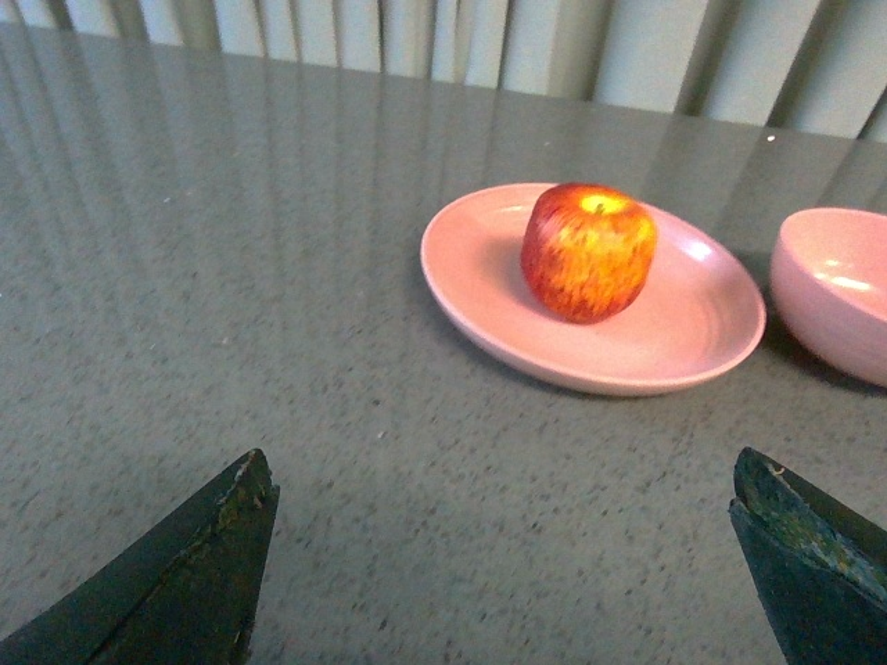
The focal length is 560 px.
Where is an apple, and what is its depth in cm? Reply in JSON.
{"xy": [589, 252], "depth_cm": 27.1}
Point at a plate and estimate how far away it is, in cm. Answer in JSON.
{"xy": [471, 265], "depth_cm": 34.0}
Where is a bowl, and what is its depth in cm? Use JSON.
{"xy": [835, 291], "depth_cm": 26.4}
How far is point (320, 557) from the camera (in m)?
0.202
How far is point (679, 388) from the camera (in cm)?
26.3
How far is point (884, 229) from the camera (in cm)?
34.0
